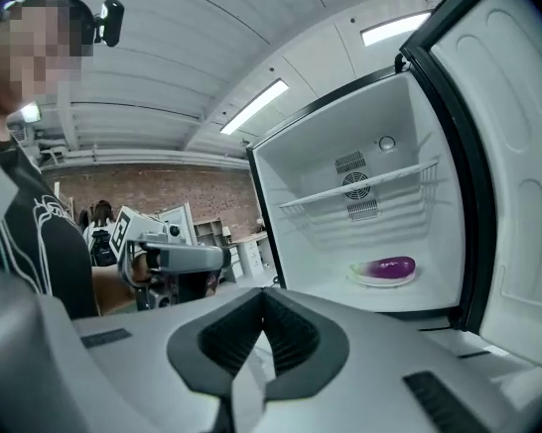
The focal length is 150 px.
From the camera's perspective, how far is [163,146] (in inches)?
96.96

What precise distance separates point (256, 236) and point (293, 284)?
3.019 metres

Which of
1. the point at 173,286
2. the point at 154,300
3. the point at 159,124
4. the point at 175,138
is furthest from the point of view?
the point at 175,138

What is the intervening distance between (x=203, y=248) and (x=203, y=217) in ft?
10.296

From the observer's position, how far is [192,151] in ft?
9.261

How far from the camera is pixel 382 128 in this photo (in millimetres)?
316

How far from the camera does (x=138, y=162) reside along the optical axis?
2.025 metres

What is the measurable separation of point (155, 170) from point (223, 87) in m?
1.942

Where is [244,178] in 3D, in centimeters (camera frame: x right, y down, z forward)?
(-73.8, -106.6, 412.4)

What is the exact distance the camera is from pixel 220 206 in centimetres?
337.4

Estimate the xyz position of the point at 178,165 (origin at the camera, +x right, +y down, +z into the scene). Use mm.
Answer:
(-1928, -1066, 2743)

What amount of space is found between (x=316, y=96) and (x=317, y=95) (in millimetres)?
35

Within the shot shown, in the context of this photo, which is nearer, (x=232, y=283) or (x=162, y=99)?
(x=162, y=99)

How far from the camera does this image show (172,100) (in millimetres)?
1555

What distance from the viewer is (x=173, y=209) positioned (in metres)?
1.734

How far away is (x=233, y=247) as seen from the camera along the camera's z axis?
3093 mm

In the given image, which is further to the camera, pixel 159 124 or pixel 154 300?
pixel 159 124

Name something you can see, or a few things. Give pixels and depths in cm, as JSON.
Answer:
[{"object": "eggplant", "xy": [388, 266], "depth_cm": 31.2}]
